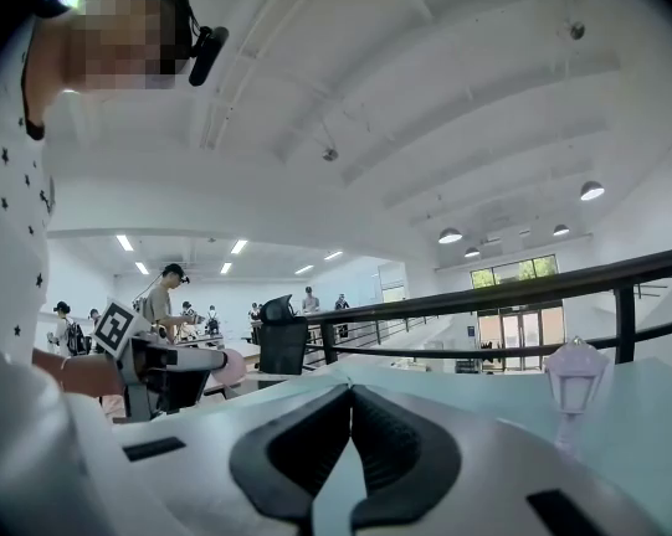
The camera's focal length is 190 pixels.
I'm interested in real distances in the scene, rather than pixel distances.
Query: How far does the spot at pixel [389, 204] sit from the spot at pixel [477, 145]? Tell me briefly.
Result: Estimated: 7.9 ft.
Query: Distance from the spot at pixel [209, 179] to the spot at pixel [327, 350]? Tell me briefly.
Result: 8.5 ft
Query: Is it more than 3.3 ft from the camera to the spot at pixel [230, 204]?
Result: Yes.
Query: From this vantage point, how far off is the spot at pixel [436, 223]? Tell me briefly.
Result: Its depth is about 17.3 ft.
